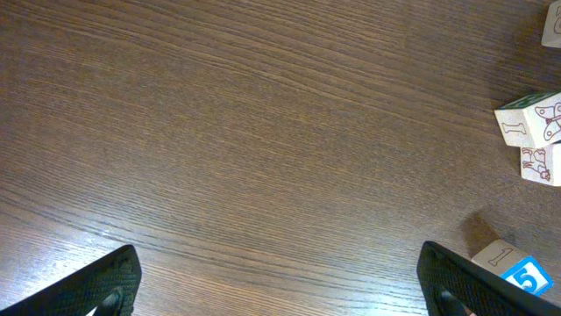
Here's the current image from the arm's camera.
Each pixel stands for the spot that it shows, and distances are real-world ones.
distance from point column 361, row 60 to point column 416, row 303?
0.212 m
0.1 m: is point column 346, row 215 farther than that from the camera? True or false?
True
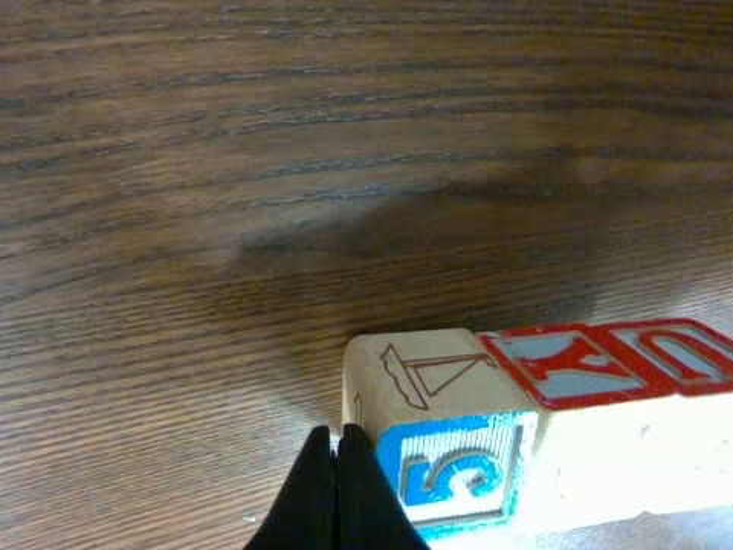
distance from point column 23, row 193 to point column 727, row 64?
0.165 m
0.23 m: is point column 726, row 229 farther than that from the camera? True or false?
False
